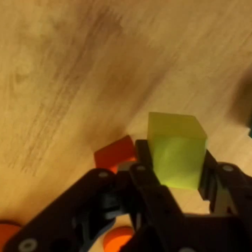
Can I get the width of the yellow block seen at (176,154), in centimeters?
About 3.1 centimeters across.

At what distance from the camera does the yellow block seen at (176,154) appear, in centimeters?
The depth is 13.9 centimeters.

